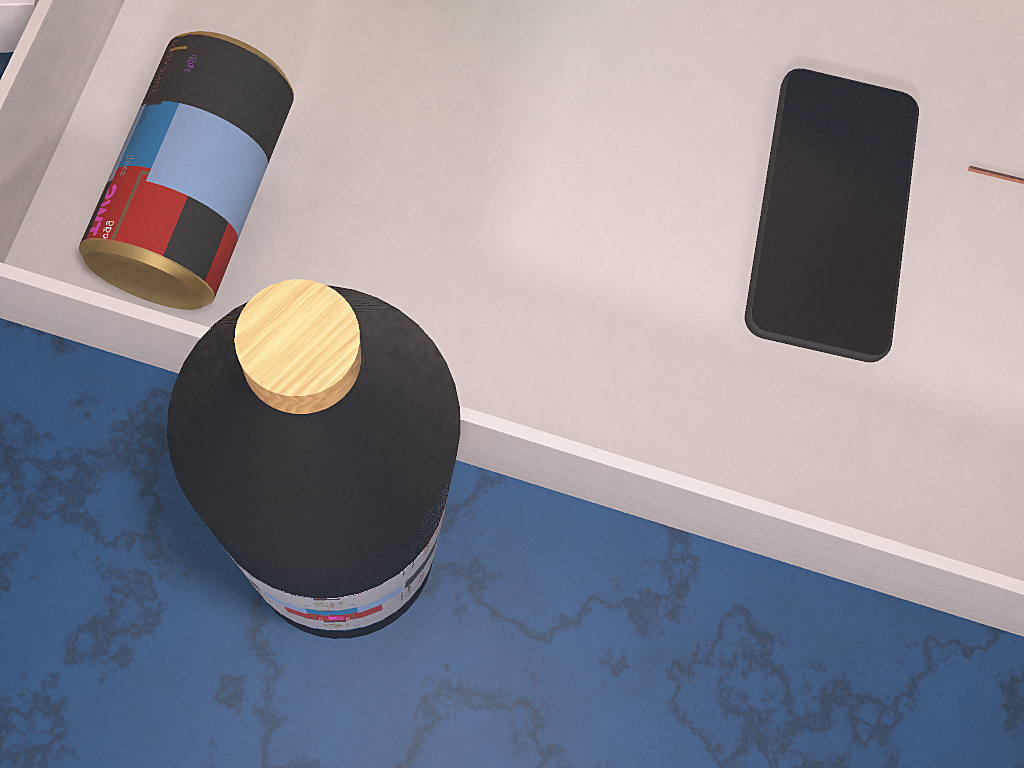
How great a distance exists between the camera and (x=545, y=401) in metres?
0.625

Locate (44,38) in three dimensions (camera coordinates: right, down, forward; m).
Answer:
(-0.221, -0.163, 0.586)

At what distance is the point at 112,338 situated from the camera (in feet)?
1.926

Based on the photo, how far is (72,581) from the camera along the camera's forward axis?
58.0cm

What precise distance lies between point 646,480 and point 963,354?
21.5 centimetres

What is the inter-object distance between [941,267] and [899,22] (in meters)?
0.151

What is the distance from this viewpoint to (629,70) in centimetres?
68.4

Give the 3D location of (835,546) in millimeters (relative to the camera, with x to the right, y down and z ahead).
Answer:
(146, 73, 560)

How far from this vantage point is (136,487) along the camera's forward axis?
1.954ft

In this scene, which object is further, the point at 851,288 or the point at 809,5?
the point at 809,5

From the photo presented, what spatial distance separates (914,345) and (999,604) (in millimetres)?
147

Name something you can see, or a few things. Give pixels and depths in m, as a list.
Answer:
- phone [833,216]: 0.661 m

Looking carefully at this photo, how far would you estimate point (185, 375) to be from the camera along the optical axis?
0.368 metres

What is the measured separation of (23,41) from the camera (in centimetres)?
57.5

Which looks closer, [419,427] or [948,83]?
[419,427]

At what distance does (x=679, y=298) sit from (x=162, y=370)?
265 millimetres

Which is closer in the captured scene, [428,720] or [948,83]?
[428,720]

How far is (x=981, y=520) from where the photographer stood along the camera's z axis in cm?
62.8
